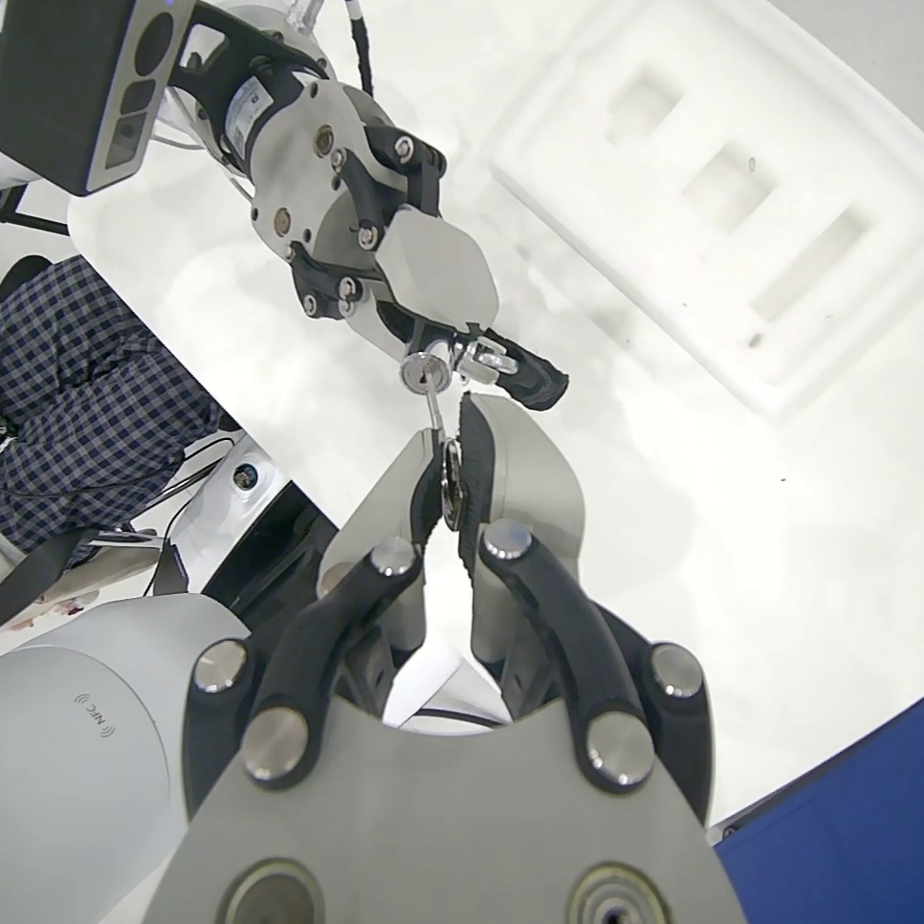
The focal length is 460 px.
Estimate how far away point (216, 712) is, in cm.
6.3
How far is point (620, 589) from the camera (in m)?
0.432
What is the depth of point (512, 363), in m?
0.191
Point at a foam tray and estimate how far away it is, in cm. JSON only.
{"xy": [865, 154], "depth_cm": 30.9}
